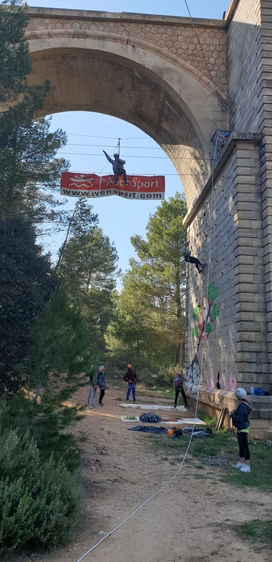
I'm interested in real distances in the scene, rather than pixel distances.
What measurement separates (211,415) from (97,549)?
9.89 meters

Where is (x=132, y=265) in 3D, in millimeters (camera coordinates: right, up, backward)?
(-309, 1272, -33188)

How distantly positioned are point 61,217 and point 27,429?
14.5 m

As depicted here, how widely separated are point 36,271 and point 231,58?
1167 centimetres

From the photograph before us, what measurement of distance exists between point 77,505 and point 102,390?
1138cm

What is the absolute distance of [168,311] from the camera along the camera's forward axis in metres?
30.9

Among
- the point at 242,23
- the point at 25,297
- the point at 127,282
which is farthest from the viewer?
the point at 127,282

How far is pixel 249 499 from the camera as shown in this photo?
5965 millimetres

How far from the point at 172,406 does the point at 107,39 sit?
563 inches

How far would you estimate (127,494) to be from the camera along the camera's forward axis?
6.09 meters

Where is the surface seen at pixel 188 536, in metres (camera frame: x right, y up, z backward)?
(0.58, -2.85, -4.62)

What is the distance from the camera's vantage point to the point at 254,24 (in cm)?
1241

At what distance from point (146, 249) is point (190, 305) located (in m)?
15.0

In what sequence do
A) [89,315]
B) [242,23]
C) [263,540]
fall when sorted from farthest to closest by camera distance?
1. [89,315]
2. [242,23]
3. [263,540]

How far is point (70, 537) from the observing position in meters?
4.31

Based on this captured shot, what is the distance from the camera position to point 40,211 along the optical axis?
17094 millimetres

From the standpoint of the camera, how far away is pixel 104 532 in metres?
4.60

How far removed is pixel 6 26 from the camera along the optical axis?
1030 cm

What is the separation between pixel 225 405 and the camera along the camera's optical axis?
11.5 metres

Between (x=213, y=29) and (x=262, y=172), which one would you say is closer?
(x=262, y=172)

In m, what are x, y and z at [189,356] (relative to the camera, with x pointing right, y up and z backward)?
(2.25, -3.17, -17.33)

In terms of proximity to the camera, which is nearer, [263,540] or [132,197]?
[263,540]

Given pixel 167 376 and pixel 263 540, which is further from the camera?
pixel 167 376
